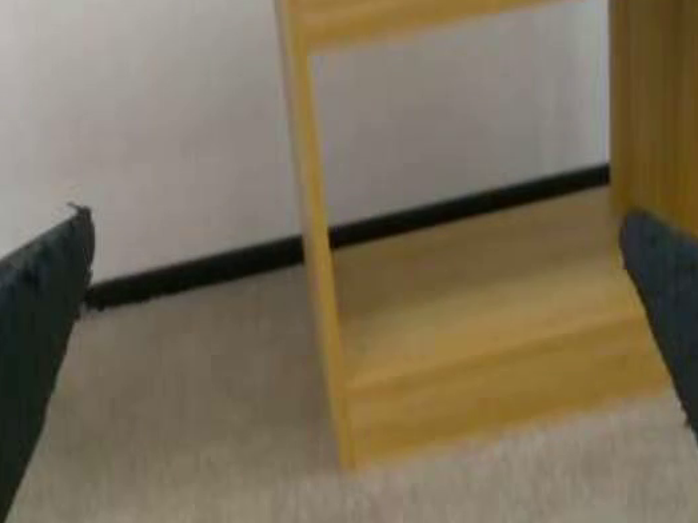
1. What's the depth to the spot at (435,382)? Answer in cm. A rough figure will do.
roughly 77 cm
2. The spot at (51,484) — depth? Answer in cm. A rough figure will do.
roughly 84 cm
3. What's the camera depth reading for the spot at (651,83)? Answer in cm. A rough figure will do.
roughly 98 cm
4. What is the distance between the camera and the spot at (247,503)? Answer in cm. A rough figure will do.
roughly 76 cm
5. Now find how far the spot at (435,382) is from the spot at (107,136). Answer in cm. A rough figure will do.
roughly 79 cm
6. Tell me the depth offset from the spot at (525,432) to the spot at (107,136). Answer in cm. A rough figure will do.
roughly 43 cm
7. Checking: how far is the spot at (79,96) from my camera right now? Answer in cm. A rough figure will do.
roughly 120 cm
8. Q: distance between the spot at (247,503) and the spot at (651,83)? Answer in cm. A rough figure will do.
roughly 74 cm
